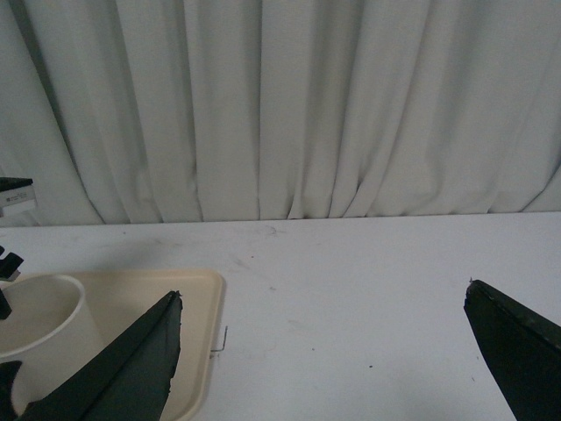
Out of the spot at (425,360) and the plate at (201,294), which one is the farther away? The plate at (201,294).
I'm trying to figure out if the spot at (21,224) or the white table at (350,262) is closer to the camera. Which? The white table at (350,262).
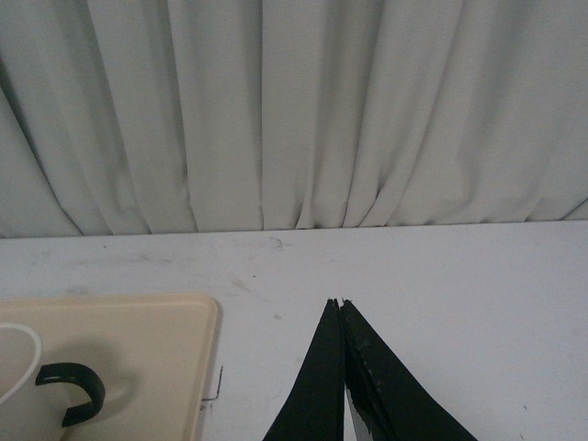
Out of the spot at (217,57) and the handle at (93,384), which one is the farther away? The spot at (217,57).
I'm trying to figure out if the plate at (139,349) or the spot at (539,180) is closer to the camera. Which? The plate at (139,349).
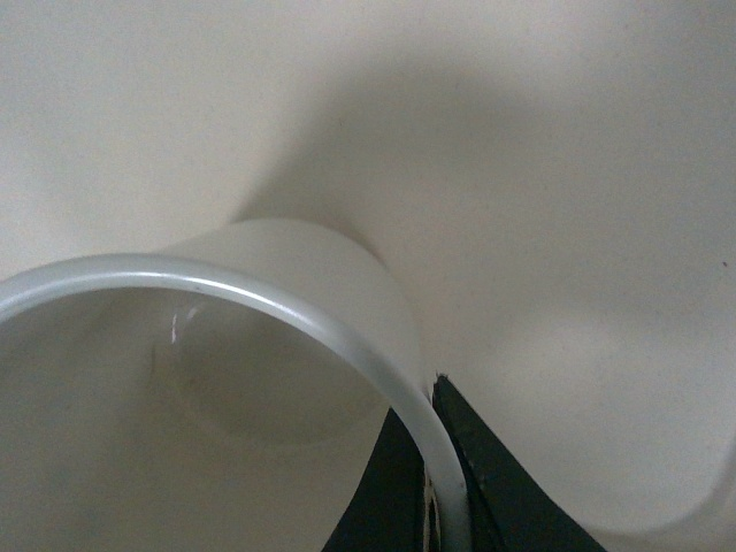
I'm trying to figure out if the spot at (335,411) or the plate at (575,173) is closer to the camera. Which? The plate at (575,173).
